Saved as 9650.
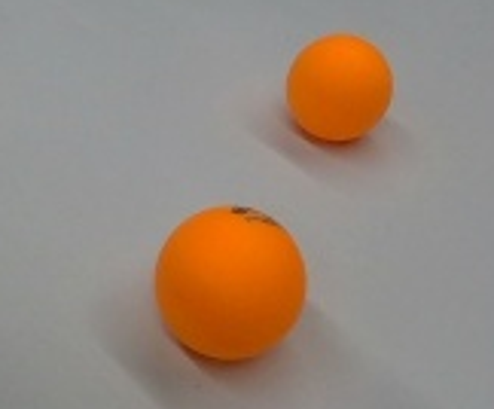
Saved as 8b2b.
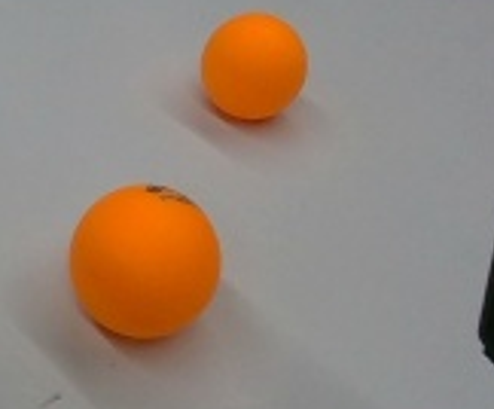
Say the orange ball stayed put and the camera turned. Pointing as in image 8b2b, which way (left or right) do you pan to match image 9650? Left
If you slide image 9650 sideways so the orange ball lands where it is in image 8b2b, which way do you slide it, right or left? Left
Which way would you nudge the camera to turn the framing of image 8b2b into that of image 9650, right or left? Left
